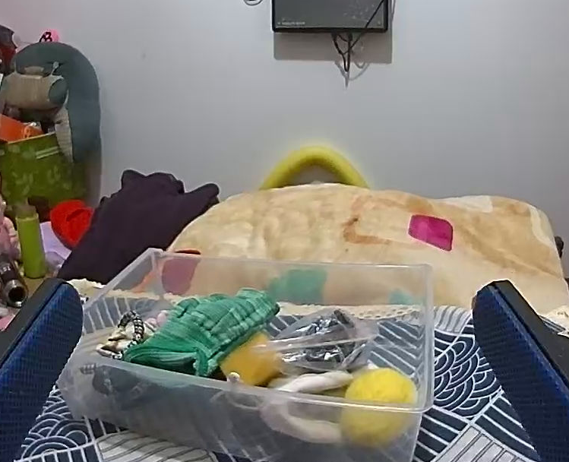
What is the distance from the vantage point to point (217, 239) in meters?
0.846

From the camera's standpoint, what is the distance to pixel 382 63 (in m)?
1.522

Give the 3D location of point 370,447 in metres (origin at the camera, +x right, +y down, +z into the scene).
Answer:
(0.050, 0.129, 0.254)

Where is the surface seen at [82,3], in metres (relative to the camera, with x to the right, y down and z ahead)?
(-0.859, -0.931, 1.675)

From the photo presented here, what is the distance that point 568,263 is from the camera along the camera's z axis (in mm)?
1626

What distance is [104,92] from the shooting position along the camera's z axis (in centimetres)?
179.4

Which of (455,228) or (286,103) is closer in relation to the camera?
(455,228)

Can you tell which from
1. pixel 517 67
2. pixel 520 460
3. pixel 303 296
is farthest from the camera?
pixel 517 67

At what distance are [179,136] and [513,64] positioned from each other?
128.4 centimetres

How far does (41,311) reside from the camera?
0.091 m

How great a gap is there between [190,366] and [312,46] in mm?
1467

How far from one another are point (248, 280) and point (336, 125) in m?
1.305

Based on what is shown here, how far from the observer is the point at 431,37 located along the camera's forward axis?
144.9 centimetres

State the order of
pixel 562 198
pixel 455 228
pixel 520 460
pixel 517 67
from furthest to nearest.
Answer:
pixel 562 198
pixel 517 67
pixel 455 228
pixel 520 460

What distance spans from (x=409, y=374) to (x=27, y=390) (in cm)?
31.9

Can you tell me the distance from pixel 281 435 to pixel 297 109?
149.4 cm

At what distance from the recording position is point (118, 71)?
5.734 feet

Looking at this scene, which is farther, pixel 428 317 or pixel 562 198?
pixel 562 198

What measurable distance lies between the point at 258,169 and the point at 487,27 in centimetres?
99.0

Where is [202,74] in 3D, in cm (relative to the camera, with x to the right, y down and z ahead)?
(-31.0, -58.2, 168.0)

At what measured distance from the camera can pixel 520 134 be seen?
4.914 feet

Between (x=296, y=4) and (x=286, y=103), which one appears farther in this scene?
(x=286, y=103)

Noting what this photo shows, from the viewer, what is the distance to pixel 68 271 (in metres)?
0.861
